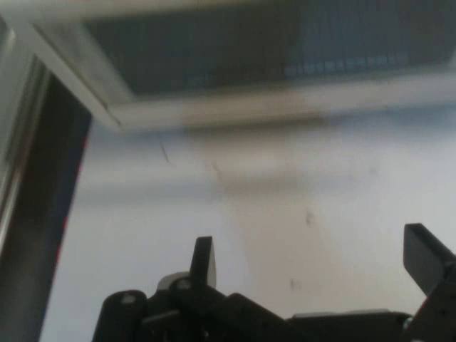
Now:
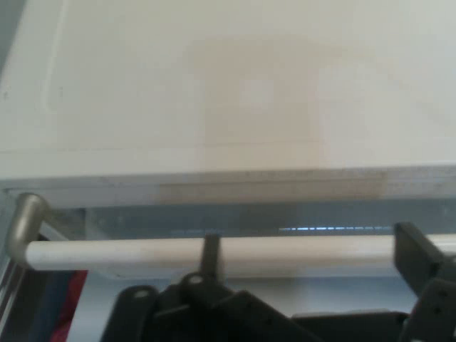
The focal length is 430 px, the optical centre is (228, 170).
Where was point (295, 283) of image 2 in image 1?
[304, 122]
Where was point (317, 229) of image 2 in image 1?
[326, 69]
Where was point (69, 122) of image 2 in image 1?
out of view
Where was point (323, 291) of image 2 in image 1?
[333, 128]
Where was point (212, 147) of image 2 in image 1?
out of view
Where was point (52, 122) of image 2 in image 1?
out of view
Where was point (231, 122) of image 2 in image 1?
out of view
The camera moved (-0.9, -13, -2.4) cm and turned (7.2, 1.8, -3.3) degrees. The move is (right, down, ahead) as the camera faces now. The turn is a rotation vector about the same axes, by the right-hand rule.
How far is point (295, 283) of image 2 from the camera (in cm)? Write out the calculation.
Same point in image 1: (304, 122)
Lens distortion: small
With the camera's turn undone = (304, 122) rotated by (-7.2, -1.8, 3.3) degrees = (291, 180)
Disparity in y = 180 - 283 = -103 px
Pixels from centre = 180 - 170 = 10 px
Depth = (focal length × move down - pixels from centre × move ahead) / disparity = (430 × (-13) - 10 × (-2.4)) / (-103) = (-5590 - (-24)) / (-103) = -5566 / (-103) = 54.0 cm
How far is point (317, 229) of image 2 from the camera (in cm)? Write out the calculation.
Same point in image 1: (326, 69)
Lens distortion: small
With the camera's turn undone = (326, 69) rotated by (-7.2, -1.8, 3.3) degrees = (314, 130)
Disparity in y = 130 - 229 = -99 px
Pixels from centre = 130 - 170 = -40 px
Depth = (focal length × move down - pixels from centre × move ahead) / disparity = (430 × (-13) - (-40) × (-2.4)) / (-99) = (-5590 - 96) / (-99) = -5686 / (-99) = 57.4 cm
